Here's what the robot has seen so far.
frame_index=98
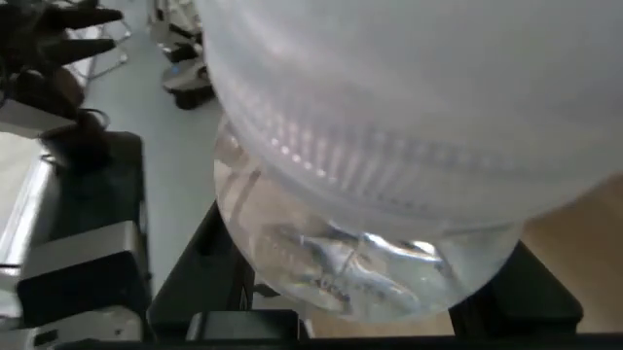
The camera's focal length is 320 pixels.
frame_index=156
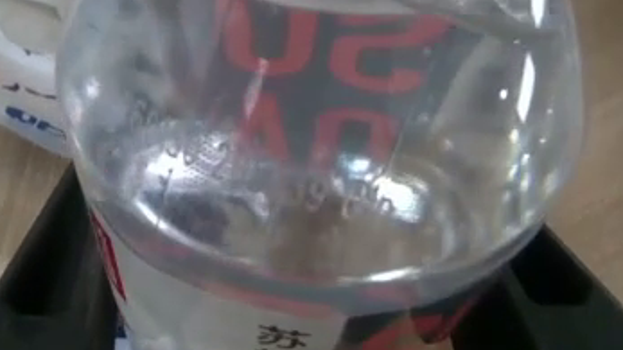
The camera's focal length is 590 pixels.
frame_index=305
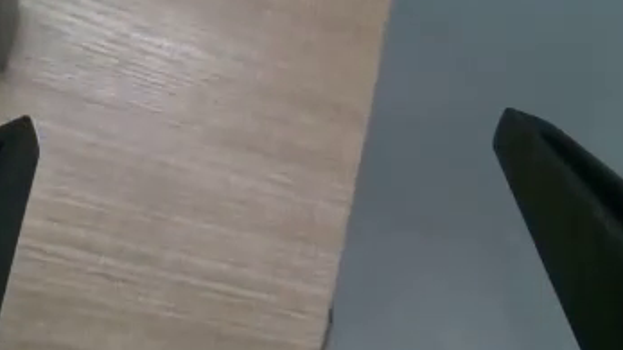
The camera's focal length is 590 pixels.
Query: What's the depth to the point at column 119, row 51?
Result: 10.2 inches
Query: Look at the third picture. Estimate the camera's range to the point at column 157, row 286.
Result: 10.2 inches
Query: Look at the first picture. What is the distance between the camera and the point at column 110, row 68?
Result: 97.3 inches
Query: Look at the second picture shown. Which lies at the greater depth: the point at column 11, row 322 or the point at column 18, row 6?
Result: the point at column 18, row 6
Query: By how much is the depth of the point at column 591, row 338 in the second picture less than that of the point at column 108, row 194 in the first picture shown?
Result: 16.7 inches
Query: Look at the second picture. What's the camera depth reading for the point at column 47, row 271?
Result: 3.3 inches
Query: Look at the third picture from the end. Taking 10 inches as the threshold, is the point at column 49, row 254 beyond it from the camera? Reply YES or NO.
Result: YES
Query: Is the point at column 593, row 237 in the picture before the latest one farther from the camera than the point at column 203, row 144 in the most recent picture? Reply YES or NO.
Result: YES
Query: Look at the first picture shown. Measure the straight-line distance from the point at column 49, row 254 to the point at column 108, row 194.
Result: 4.3 inches
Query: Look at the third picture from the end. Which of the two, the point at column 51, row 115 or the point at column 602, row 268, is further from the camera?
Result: the point at column 51, row 115
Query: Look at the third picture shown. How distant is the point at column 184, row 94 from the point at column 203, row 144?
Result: 1.0 inches
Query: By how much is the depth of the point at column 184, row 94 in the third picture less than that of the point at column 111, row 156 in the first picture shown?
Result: 10.8 inches
